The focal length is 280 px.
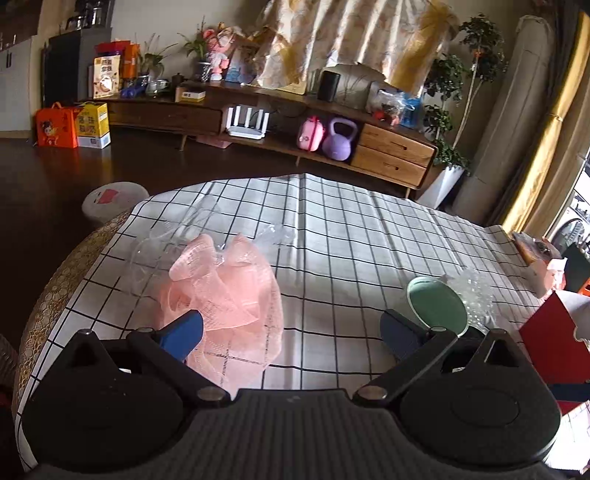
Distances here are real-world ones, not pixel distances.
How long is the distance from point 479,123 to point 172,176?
2.03m

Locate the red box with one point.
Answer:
(549, 340)

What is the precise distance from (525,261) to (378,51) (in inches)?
57.33

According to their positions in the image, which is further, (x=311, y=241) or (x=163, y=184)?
(x=163, y=184)

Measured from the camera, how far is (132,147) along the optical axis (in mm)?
1556

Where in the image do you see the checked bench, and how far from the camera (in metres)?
(350, 236), 0.449 metres

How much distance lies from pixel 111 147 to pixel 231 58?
101.3 cm

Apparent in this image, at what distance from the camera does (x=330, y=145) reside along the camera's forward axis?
157.4cm

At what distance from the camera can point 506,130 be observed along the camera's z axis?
1.28 meters

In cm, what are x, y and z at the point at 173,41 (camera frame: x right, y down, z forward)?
(-82.9, -143.0, 140.2)

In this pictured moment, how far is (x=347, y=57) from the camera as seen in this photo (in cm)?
137.1

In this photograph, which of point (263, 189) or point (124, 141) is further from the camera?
point (124, 141)

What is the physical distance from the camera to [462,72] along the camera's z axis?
49.49 inches

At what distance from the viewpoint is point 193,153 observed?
1642mm

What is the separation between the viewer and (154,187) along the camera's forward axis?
129.4 centimetres

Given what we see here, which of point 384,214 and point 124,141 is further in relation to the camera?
point 124,141

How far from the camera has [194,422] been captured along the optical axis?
49 millimetres

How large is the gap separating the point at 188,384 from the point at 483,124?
7.055 ft

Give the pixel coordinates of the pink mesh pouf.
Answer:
(225, 295)

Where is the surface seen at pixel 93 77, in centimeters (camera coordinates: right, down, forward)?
(-136.0, -115.1, 124.6)
